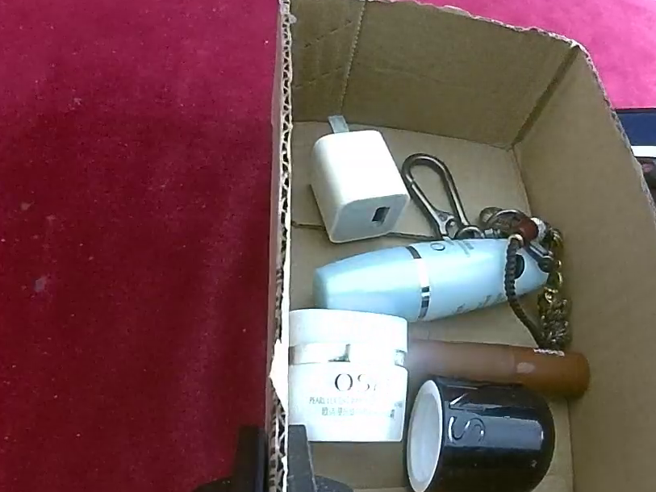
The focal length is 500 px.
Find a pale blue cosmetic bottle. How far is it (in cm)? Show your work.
Position in the image: (409, 280)
Edge pixels: (428, 241), (439, 320)
Size in pixels = sqrt((439 - 428)^2 + (320 - 241)^2) = 80 px
True size: about 2.6 cm
Distance = focal length * true size / size in pixels = 500 * 2.6 / 80 = 16.2 cm
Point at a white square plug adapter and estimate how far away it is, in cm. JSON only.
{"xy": [357, 185], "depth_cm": 15.6}
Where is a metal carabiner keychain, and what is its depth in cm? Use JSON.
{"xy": [437, 194], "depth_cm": 18.6}
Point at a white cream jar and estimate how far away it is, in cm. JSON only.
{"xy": [345, 380], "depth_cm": 13.1}
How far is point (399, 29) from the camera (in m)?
0.15
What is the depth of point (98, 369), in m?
0.16
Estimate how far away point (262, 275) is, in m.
0.17
